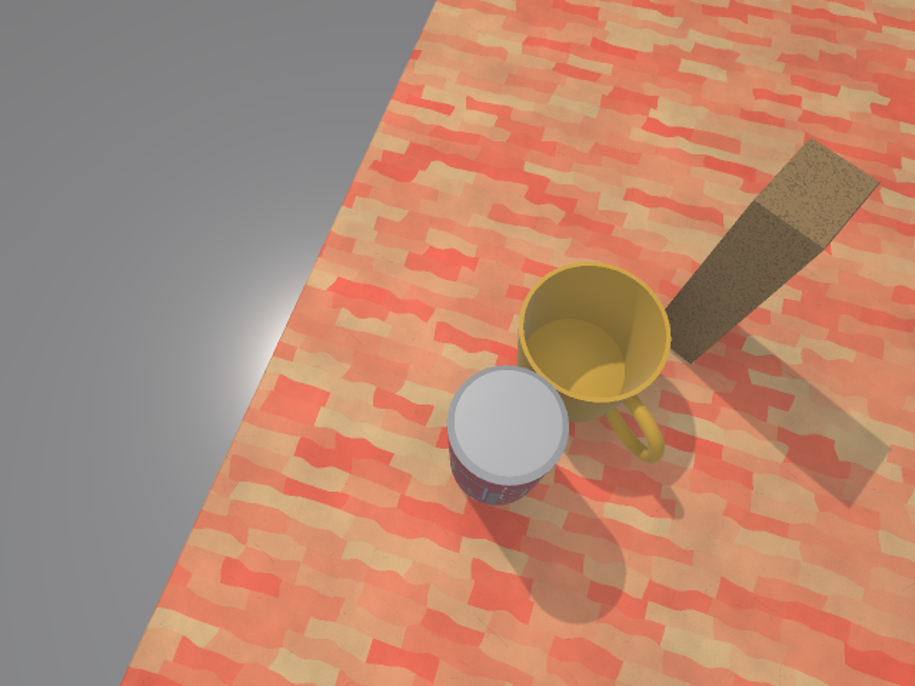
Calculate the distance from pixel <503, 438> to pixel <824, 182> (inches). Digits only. 8.3
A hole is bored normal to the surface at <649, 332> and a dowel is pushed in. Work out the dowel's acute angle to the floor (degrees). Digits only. 4
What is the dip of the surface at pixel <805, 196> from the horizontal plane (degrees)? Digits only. 0
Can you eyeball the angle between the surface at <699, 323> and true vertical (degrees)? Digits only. 0
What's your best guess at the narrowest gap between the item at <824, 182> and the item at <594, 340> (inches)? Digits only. 0.8
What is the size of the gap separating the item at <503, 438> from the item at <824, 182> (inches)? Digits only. 4.9
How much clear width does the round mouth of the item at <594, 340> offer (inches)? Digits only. 3.6
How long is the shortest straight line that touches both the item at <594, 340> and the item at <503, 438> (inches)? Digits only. 0.4
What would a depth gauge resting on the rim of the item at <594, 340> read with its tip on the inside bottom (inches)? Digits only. 3.1
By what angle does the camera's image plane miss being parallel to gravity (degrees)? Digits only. 69
